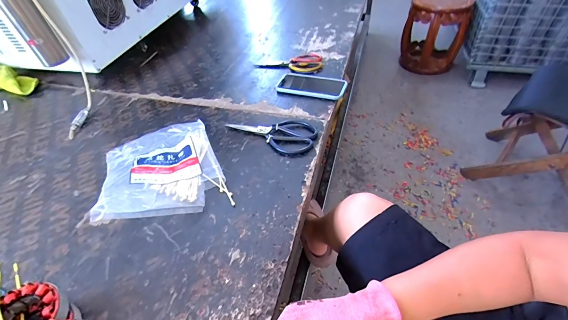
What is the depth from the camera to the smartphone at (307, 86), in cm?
72.6
